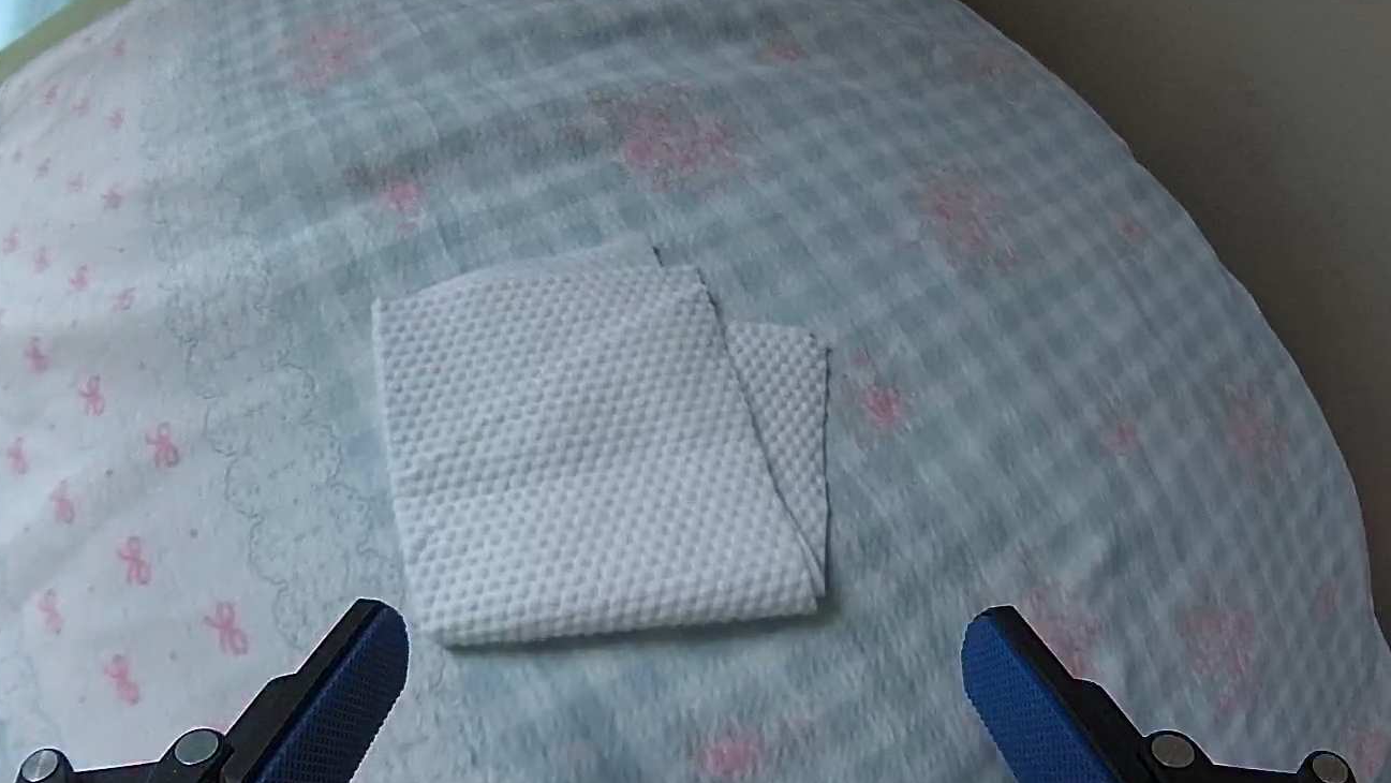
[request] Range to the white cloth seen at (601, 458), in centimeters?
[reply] 16.6
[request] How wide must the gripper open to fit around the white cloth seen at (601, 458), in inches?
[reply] 4.7
